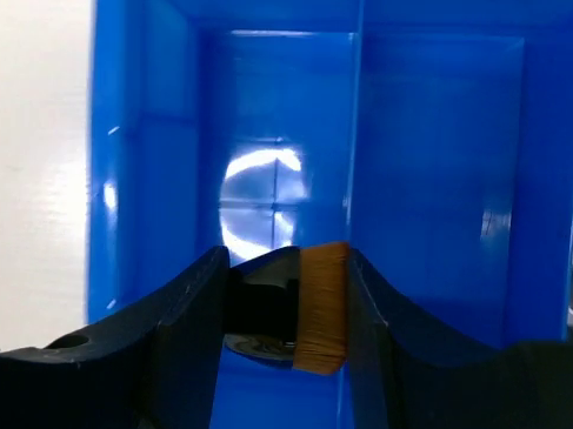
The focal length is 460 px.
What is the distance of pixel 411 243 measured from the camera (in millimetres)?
230

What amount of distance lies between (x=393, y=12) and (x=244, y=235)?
128 millimetres

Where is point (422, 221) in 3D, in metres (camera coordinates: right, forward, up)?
(0.068, 0.228, -0.003)

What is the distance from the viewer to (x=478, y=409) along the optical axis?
0.131 ft

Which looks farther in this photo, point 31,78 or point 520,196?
point 31,78

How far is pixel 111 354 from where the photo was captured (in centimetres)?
6.0

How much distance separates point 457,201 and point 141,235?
0.148 meters

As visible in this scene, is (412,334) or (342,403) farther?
(342,403)

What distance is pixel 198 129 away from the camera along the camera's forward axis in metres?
0.231

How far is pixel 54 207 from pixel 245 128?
0.113m

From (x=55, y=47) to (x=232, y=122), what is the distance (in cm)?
10.3

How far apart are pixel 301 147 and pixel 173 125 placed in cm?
6.6

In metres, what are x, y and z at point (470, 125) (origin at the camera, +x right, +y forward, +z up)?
(0.090, 0.222, 0.044)

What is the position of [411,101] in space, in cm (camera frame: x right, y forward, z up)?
(6.1, 22.3, 5.6)

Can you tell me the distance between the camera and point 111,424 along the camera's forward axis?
60mm

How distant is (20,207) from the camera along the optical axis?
0.834ft

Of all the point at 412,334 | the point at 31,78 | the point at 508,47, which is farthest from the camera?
the point at 31,78

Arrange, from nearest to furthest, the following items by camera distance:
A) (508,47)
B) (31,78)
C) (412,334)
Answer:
(412,334) → (508,47) → (31,78)

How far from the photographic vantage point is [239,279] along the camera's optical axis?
13.5 centimetres

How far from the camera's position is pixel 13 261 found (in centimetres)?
25.8

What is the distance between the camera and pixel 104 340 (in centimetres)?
7.7

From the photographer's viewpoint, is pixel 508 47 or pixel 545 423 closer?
pixel 545 423

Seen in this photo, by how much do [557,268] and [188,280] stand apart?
0.495 ft
